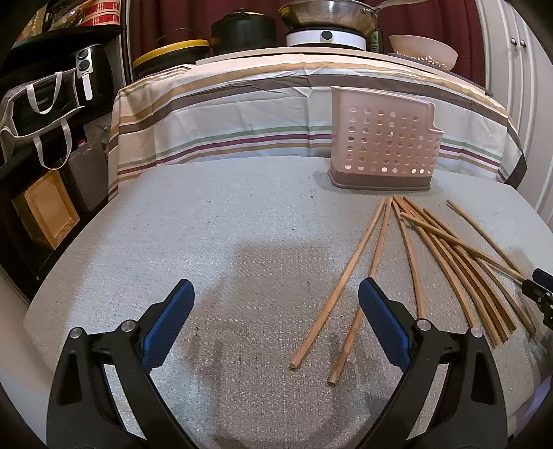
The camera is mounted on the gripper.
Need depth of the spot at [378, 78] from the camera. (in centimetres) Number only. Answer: 35.4
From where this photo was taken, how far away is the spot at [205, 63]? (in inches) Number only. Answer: 17.7
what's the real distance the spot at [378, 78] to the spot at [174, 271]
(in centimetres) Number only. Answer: 52.2
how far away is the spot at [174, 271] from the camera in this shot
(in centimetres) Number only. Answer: 19.6
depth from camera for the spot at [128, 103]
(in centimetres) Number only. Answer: 48.7
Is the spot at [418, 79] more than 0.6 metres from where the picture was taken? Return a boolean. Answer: false
